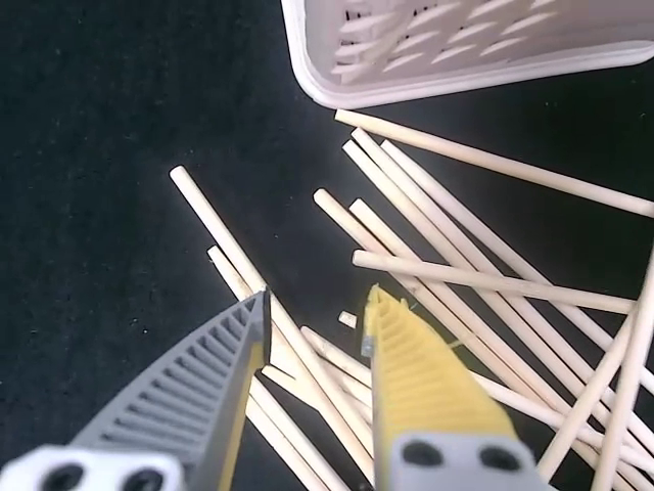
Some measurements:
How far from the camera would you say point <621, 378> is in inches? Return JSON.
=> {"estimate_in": 6.5}
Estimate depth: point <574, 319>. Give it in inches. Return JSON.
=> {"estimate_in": 6.8}
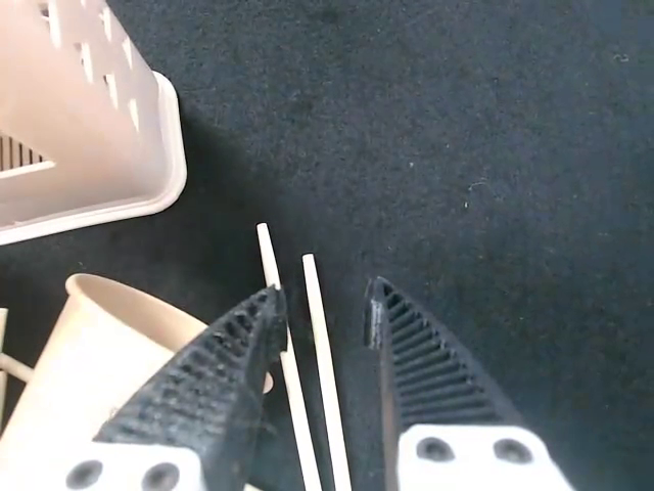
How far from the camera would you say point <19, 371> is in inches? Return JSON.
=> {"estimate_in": 7.5}
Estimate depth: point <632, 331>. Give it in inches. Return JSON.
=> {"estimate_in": 6.9}
